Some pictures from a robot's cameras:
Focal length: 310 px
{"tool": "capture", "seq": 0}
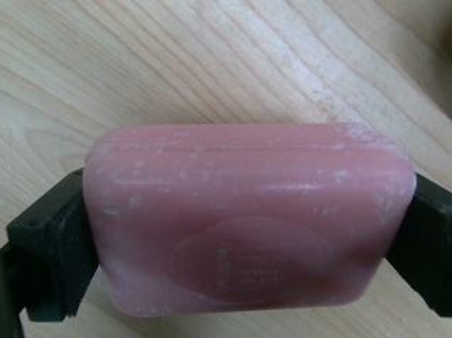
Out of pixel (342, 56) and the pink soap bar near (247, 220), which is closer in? pink soap bar near (247, 220)
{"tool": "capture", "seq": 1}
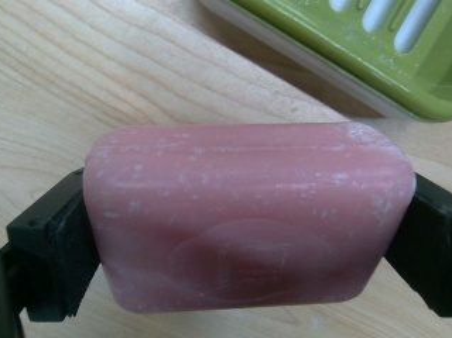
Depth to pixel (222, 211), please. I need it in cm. 6.2
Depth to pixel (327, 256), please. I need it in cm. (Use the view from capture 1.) 7.1
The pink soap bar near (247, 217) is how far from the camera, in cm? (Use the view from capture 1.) 6.3
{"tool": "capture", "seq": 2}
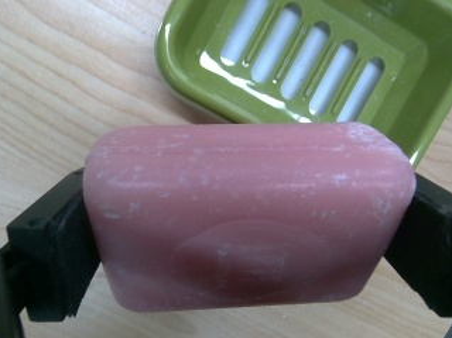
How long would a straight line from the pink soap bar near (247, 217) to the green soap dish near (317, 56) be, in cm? 11.6
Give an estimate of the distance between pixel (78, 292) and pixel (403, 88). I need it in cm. 16.1
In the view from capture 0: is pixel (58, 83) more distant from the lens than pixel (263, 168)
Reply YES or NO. YES
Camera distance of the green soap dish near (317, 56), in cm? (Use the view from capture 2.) 15.0
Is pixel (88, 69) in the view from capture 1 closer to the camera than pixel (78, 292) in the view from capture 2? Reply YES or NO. NO
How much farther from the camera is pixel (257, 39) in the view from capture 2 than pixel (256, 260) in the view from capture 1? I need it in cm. 7.4
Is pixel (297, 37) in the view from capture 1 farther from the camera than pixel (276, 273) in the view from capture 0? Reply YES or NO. YES
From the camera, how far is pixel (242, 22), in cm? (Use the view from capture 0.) 10.4
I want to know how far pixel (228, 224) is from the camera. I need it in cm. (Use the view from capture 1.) 6.4
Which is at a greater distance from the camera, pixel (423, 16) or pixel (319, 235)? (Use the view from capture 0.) pixel (423, 16)
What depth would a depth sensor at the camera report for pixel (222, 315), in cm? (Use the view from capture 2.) 17.4
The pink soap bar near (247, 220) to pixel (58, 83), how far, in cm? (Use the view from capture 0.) 8.7
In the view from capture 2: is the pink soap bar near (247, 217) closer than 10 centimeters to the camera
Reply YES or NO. YES
